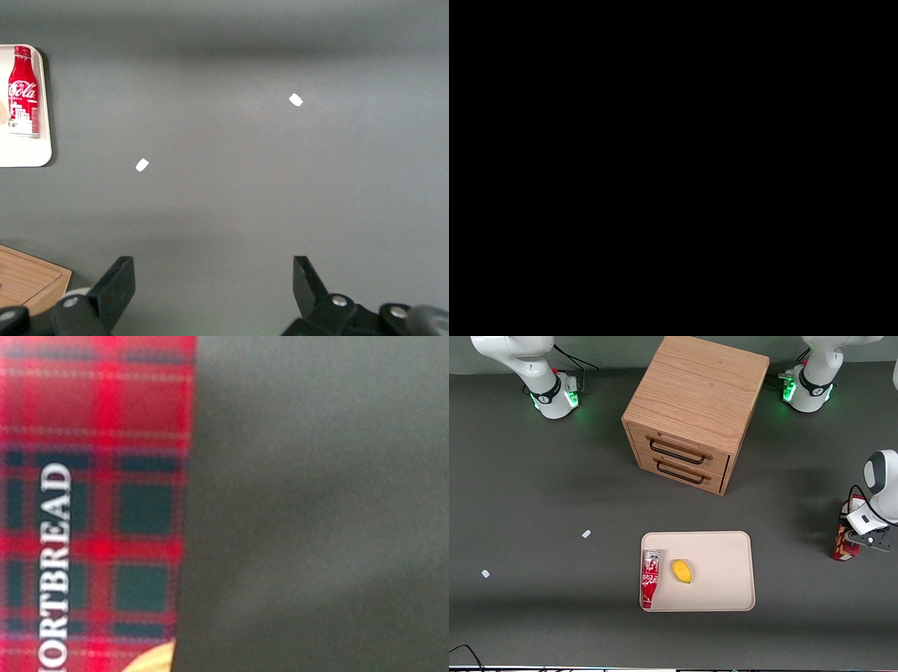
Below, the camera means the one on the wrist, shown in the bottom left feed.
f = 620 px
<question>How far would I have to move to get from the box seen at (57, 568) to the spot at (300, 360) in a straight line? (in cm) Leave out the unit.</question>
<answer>13.0</answer>
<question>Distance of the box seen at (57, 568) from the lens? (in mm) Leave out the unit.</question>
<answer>87</answer>
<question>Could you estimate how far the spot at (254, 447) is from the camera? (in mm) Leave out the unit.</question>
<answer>198</answer>
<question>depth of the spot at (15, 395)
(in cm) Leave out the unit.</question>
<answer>8.2</answer>
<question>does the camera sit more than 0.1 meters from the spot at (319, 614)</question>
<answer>Yes.</answer>
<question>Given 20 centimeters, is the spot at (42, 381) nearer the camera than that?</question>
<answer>Yes.</answer>
